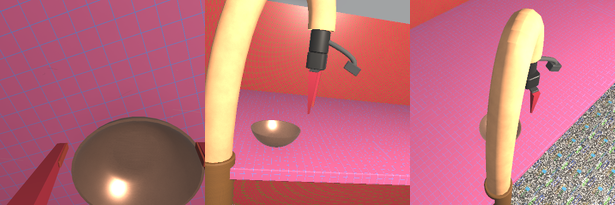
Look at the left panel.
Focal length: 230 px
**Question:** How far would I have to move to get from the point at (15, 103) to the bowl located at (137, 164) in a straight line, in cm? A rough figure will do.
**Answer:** 17 centimetres

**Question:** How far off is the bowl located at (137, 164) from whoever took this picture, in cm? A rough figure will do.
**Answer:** 30 centimetres

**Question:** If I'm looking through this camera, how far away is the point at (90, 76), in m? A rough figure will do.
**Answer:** 0.26 metres

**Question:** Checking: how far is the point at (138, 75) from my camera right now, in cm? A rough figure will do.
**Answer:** 25 centimetres

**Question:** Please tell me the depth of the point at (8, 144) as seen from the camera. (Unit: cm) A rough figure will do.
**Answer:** 31 centimetres

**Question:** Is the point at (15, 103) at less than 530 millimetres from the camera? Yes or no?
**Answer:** Yes

